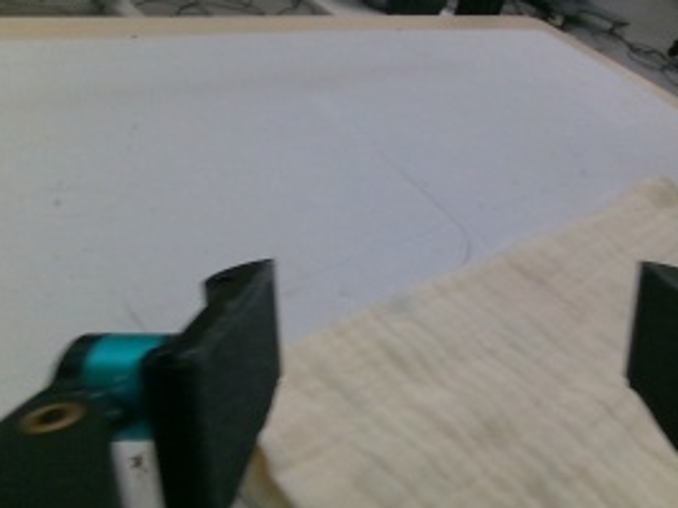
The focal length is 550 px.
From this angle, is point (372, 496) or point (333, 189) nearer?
point (372, 496)

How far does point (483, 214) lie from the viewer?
0.266 meters

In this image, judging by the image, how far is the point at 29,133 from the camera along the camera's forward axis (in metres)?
0.246

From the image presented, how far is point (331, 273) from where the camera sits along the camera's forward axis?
21.5cm

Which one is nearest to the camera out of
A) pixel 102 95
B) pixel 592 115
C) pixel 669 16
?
pixel 102 95

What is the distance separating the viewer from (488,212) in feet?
0.880

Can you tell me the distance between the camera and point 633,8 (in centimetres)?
383.5

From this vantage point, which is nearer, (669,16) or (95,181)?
(95,181)

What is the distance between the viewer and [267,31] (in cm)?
38.0

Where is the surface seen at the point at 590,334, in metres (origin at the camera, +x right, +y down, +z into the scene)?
(0.103, 0.033, 0.215)

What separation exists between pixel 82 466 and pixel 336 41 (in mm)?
375

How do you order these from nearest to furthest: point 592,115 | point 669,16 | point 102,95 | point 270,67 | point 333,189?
point 333,189
point 102,95
point 270,67
point 592,115
point 669,16

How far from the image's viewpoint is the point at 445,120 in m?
0.335

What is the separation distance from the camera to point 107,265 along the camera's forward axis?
19.8cm

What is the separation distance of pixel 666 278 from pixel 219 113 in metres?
0.243

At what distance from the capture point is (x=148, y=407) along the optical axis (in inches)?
2.80

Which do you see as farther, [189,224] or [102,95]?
[102,95]

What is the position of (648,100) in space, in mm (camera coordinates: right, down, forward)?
(270, -135, 456)

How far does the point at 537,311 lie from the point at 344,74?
0.207m

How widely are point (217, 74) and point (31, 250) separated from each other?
16.0cm

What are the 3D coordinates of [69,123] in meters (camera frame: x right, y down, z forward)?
(-0.116, -0.057, 0.256)

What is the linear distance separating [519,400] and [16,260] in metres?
0.174

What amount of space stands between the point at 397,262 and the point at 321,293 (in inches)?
1.52
